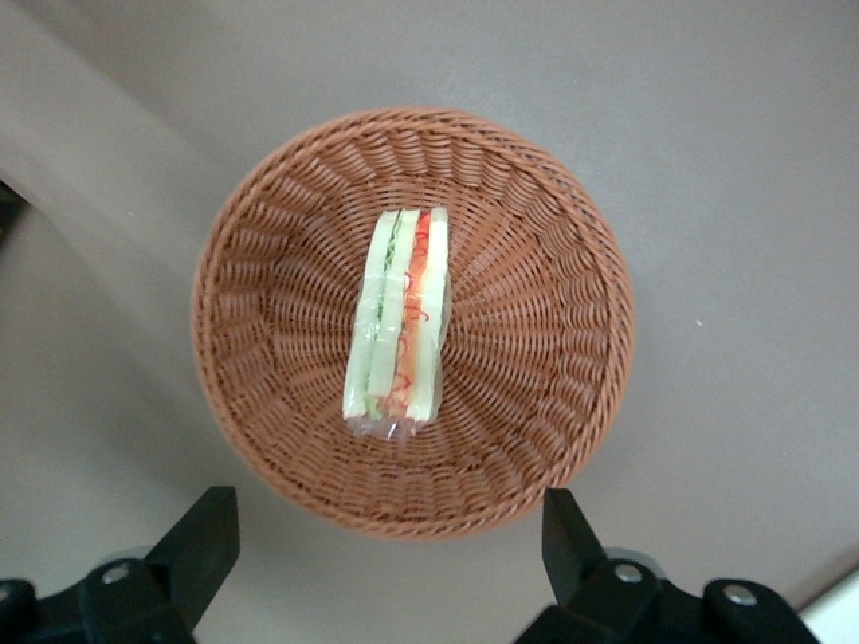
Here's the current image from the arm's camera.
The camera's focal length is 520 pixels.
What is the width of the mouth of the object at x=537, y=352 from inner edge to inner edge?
About 0.272 m.

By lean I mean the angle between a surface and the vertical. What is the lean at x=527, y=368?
About 84 degrees.

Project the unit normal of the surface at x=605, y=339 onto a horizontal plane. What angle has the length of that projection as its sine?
About 69 degrees.

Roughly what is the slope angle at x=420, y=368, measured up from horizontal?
About 41 degrees.

